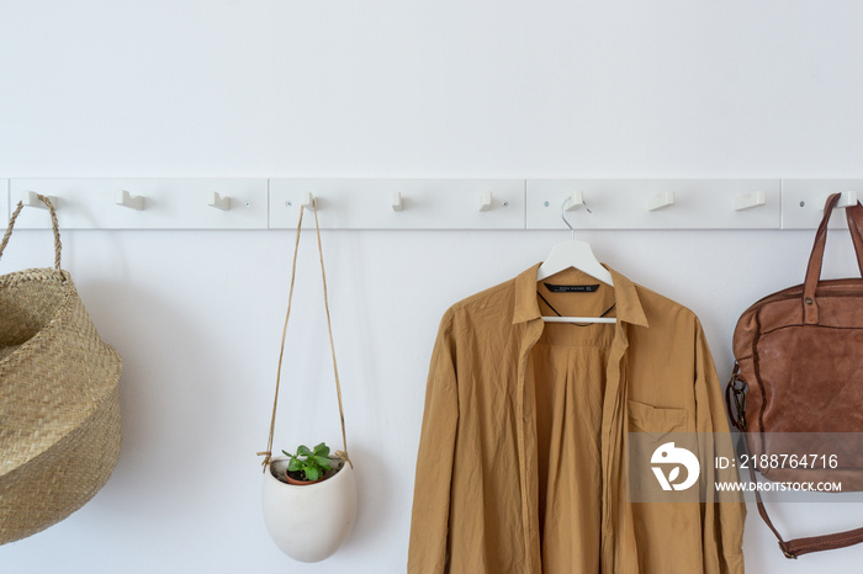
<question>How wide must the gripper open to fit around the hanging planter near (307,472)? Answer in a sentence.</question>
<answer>It measures about 5.5 inches.</answer>
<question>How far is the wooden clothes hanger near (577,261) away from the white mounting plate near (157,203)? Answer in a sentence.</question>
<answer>That's roughly 29.3 inches.</answer>
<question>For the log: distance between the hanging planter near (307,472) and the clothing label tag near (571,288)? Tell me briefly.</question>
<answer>Roughly 21.2 inches.</answer>
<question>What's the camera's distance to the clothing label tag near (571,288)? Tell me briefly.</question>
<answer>Roughly 38.9 inches.</answer>
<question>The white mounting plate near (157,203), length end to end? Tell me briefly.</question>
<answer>About 17.9 inches.</answer>
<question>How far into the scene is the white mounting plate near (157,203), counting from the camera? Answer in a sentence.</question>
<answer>It's roughly 39.8 inches from the lens.</answer>
